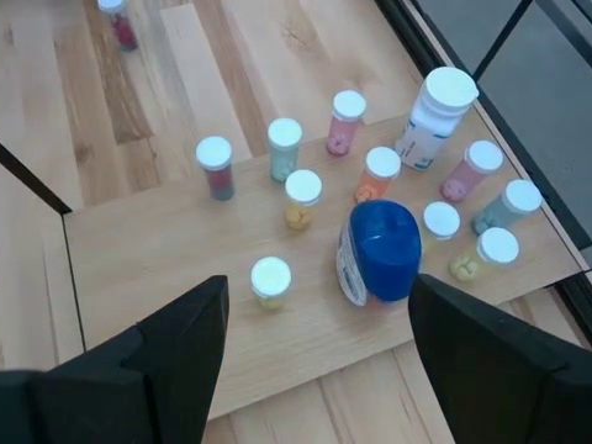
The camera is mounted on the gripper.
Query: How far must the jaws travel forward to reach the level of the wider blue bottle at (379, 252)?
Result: 127 millimeters.
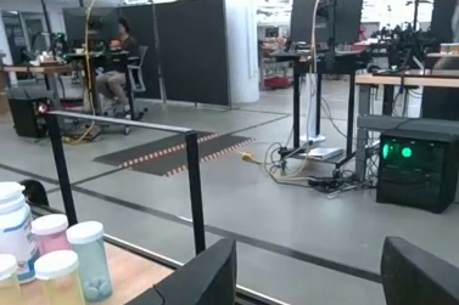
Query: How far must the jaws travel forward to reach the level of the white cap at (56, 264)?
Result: 134 millimeters.
